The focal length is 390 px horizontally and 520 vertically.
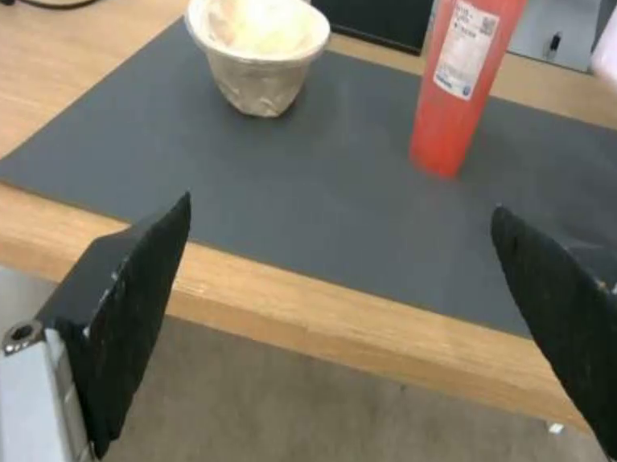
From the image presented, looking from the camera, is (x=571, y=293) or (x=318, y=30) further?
(x=318, y=30)

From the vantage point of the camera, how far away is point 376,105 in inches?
18.99

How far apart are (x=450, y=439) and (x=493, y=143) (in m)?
0.858

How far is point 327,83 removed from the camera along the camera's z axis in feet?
1.648

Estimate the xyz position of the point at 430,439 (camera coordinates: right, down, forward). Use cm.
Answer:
(34.4, 44.1, 111.3)

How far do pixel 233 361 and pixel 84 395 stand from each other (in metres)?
1.125

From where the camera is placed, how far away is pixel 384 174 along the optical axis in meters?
0.383

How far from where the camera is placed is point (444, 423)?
115.6 centimetres

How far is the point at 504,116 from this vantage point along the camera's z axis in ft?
1.774

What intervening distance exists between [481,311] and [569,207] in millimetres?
199

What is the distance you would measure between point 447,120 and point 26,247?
1.137 ft

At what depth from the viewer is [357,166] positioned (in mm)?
385

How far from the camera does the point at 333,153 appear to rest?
0.394 meters

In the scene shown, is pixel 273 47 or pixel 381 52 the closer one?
pixel 273 47

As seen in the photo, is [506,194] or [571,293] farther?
[506,194]

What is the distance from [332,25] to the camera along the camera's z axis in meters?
0.645

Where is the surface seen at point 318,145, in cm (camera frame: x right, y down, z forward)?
(1.1, -6.5, 39.8)

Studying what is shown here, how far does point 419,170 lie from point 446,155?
0.029 m

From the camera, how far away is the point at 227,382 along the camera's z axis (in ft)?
3.638

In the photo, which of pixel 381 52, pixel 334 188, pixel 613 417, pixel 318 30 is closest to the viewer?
pixel 613 417

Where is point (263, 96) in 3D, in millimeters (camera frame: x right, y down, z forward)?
(-43, -97, 376)

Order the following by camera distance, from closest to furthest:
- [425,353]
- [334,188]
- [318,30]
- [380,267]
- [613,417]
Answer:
[613,417] < [425,353] < [380,267] < [334,188] < [318,30]

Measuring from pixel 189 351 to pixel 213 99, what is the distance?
856 mm
